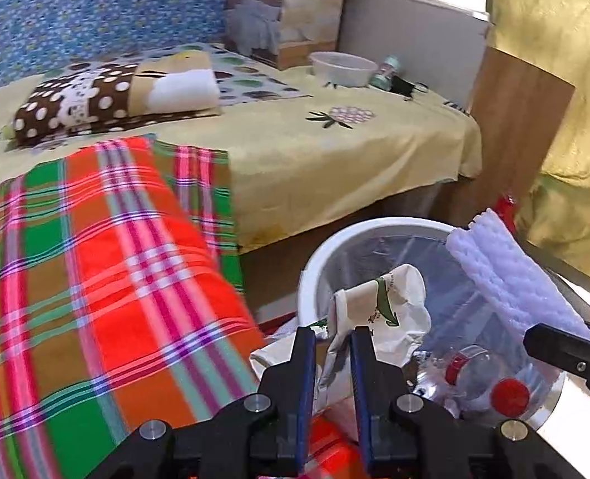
1. Of the two, point (267, 25) and point (572, 211), which one is farther back?
(A) point (572, 211) (B) point (267, 25)
B
2. From where this photo was taken, how far away is point (492, 290)?
(A) 6.9 in (B) 4.1 in
A
3. What's the distance to point (246, 3) from the camera position?
(A) 41.5 in (B) 21.0 in
A
4. Say how far point (226, 301) is from point (246, 3).
(A) 25.8 in (B) 93.3 in (C) 49.0 in
C
5. Find the distance between point (226, 301) and the camera.
(A) 15.0 in (B) 9.3 in
B
6. How far is point (267, 25) from point (434, 203)?
(A) 34.1 in (B) 21.7 in
A
7. Distance from camera: which is greater, point (533, 111) or point (434, 203)?
(A) point (434, 203) (B) point (533, 111)
A
